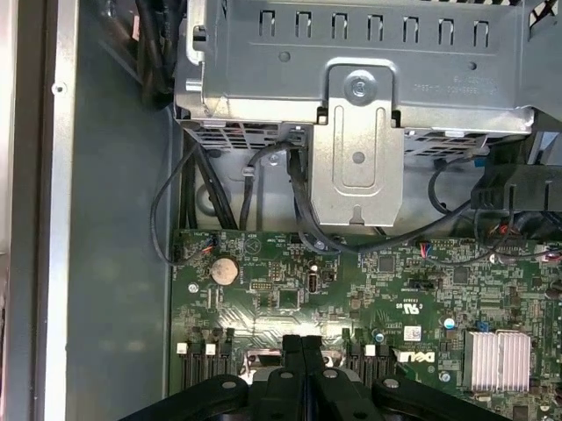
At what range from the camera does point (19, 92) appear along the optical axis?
0.112 metres

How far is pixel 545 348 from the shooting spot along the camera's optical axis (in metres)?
0.268

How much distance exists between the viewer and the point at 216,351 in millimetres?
253

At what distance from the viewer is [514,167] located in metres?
0.192

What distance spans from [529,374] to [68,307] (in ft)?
1.015

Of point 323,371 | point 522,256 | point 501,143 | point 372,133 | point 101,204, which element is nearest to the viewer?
point 323,371

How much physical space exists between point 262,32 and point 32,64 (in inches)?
4.32

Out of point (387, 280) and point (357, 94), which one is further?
point (387, 280)

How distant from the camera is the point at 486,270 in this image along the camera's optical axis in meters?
0.267

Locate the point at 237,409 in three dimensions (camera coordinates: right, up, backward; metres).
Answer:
(-0.012, -0.056, -0.099)

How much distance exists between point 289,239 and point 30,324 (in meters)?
0.176

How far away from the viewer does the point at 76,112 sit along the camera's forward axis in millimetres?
118

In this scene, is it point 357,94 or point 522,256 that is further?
point 522,256

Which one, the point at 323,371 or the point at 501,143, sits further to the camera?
the point at 501,143

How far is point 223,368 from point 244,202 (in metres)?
0.128

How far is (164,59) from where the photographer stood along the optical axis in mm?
166

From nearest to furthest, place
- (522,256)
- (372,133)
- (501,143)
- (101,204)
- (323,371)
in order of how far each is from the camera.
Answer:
(323,371)
(101,204)
(372,133)
(501,143)
(522,256)

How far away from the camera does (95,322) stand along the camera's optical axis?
0.481ft

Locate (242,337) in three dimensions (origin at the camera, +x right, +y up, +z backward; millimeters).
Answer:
(-27, -93, -264)

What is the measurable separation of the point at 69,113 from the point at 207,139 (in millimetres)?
126

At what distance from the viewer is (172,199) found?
0.261m

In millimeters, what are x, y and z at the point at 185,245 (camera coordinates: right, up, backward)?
(-70, -23, -262)

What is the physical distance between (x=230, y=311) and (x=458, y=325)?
17.6 centimetres
